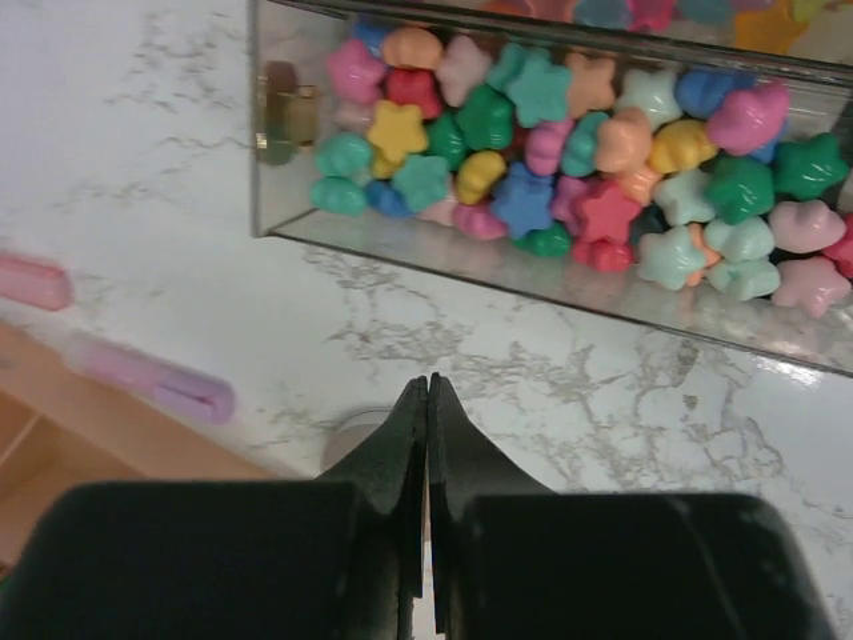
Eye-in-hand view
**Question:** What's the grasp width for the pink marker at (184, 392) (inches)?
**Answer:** It measures about 0.9 in.

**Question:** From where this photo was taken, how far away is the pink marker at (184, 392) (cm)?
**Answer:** It's 30.4 cm away.

